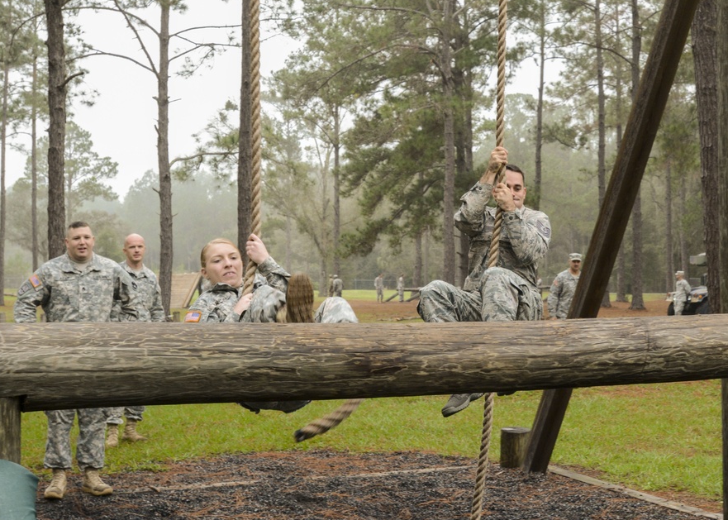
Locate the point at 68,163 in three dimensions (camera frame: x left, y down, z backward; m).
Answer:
(17.82, -5.84, -47.93)

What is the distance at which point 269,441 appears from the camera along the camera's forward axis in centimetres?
830

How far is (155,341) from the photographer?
2.57 m

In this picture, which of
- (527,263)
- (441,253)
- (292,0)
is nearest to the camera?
(527,263)

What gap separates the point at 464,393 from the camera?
2.86 meters

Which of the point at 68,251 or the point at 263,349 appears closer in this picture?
the point at 263,349

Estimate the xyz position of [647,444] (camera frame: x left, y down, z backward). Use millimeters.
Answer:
(-2961, 1925, -8383)

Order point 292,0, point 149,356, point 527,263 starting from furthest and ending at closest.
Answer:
point 292,0
point 527,263
point 149,356

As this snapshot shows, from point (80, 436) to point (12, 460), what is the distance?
11.6 ft

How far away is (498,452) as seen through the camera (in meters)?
8.00

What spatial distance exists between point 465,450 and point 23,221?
54.6 metres

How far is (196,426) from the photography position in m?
9.24

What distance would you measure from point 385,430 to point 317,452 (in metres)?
1.44

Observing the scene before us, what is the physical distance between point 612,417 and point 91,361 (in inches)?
340

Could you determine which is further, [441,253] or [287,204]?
[441,253]

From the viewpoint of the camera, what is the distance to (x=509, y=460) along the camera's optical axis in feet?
22.5

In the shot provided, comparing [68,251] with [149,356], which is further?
[68,251]

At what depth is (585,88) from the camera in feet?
97.5

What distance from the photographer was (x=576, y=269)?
1156 centimetres

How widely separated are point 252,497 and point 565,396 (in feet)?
7.96

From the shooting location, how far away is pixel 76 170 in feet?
161

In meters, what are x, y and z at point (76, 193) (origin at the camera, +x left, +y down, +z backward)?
(18.69, -4.30, -51.58)

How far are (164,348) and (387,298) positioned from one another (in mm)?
43710
